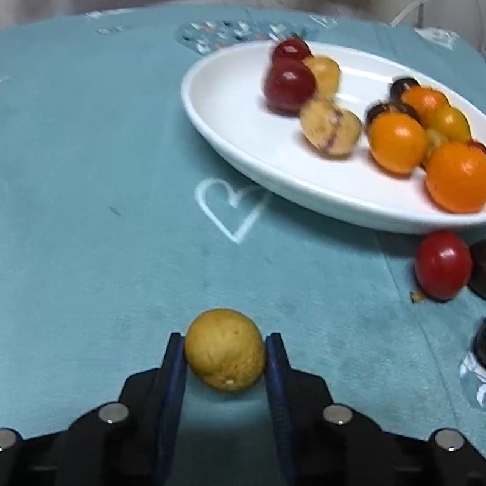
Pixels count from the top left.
Query: Can I get the width of the yellow fruit at pixel (x=225, y=343)?
Result: Around 2.5 cm, I'd say.
Query: Tell me which of the big dark red fruit at pixel (x=441, y=266) and the yellow fruit at pixel (x=225, y=343) is more distant from the lens.
Result: I think the big dark red fruit.
